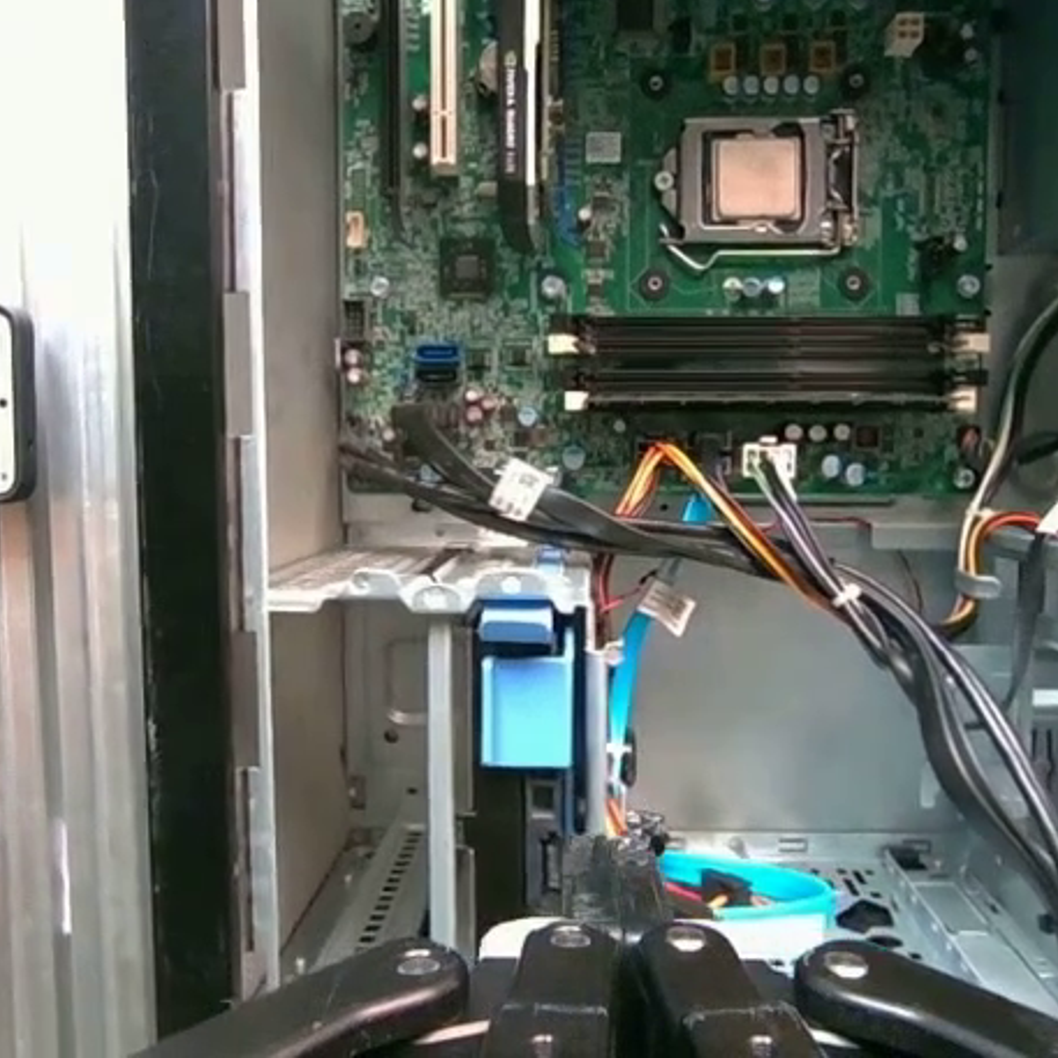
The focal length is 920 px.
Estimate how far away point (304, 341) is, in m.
0.32
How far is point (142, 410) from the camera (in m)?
0.20
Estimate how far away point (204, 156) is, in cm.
19.5
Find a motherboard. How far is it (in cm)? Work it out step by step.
Pixel: (670, 188)
Opposite edges: (346, 219), (988, 223)
Size in the image = sqrt((988 - 346)^2 + (223 - 219)^2) = 642 px
Physical size: about 24.2 cm
Distance from the camera = focal length * physical size / size in the image = 920 * 24.2 / 642 = 34.7 cm
